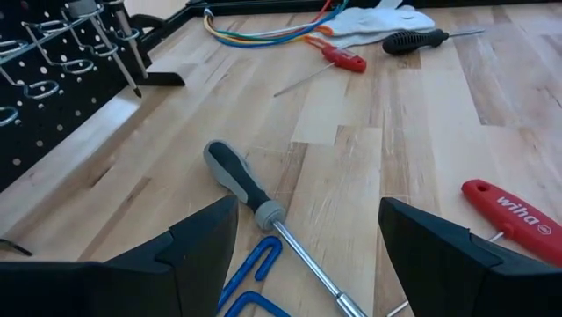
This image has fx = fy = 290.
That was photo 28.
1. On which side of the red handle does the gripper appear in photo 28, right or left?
left
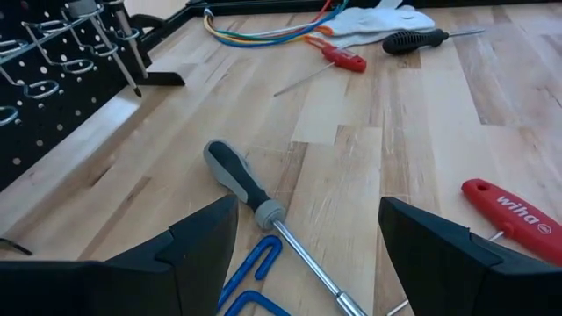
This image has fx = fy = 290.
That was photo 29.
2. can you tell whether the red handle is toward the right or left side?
right
